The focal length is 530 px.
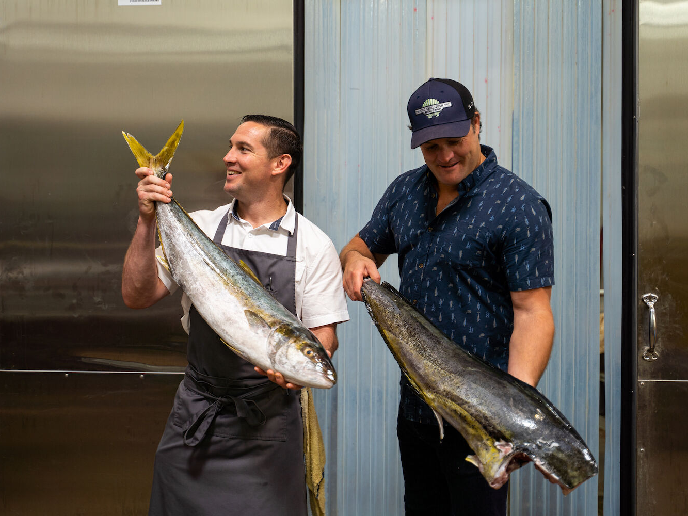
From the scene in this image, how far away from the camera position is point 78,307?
2.41 metres

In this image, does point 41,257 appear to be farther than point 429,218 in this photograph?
Yes

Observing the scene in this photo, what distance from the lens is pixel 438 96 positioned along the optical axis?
1.47 meters

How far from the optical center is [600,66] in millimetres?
2439

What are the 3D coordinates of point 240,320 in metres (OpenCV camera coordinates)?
(-0.26, 0.16, 1.35)

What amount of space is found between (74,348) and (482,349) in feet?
6.13

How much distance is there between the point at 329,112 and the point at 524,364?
1.52 meters

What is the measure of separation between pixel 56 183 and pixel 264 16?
47.6 inches

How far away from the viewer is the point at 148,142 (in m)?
2.36

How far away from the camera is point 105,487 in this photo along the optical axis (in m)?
2.42

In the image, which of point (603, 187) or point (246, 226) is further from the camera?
point (603, 187)

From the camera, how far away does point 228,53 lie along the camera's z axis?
2348mm

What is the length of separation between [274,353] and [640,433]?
194 centimetres

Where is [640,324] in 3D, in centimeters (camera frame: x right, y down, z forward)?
(129, 29, 238)

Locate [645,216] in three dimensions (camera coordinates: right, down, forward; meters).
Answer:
(1.32, -0.18, 2.38)

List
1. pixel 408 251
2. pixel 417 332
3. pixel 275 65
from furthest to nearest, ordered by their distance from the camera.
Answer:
pixel 275 65 → pixel 408 251 → pixel 417 332

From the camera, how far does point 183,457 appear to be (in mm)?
1567

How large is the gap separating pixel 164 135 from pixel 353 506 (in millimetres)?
1898

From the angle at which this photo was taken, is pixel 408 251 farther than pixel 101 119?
No

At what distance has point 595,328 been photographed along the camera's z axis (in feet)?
8.09

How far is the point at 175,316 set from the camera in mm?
2388

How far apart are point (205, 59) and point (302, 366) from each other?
1.65m

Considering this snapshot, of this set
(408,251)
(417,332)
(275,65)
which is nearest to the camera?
(417,332)
